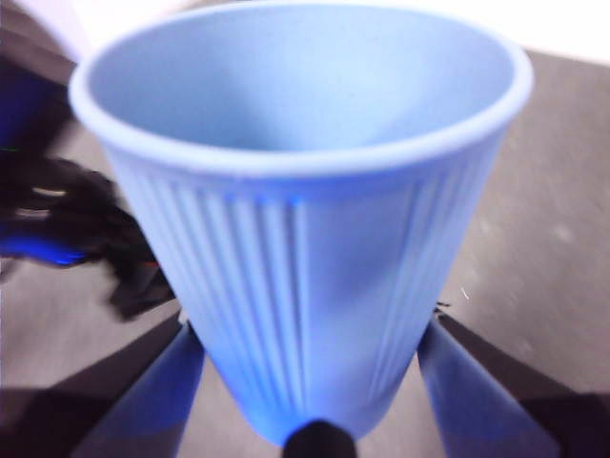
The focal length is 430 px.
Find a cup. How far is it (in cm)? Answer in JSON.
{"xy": [337, 214], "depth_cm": 5.8}
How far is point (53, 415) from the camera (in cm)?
6.0
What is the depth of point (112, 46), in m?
0.08
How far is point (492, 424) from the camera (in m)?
0.09
